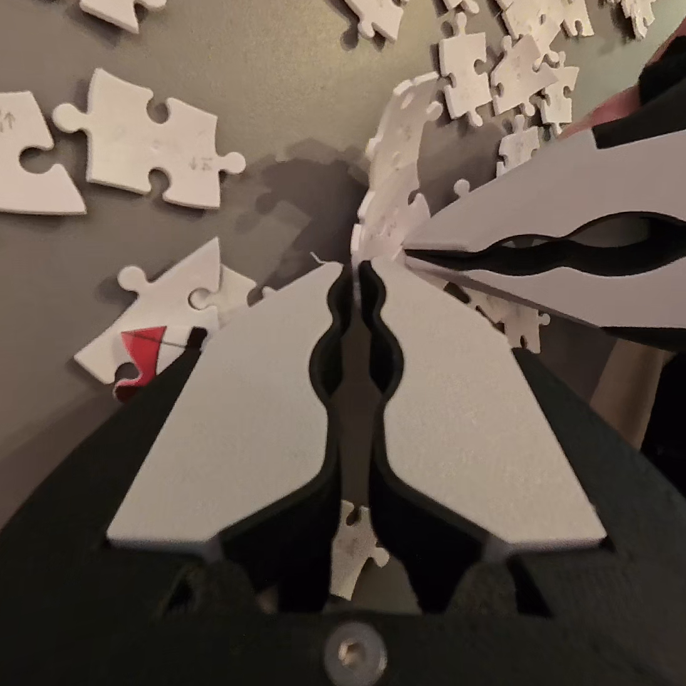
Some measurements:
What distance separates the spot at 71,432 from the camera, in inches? around 4.5 inches
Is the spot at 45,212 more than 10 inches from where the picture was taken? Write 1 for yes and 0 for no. 0
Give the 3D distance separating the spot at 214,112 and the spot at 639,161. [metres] around 0.109 metres
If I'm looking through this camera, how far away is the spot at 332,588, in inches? around 6.4 inches
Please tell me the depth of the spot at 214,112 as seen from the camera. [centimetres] around 12.7 centimetres
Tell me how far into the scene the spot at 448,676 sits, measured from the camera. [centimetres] around 5.0 centimetres
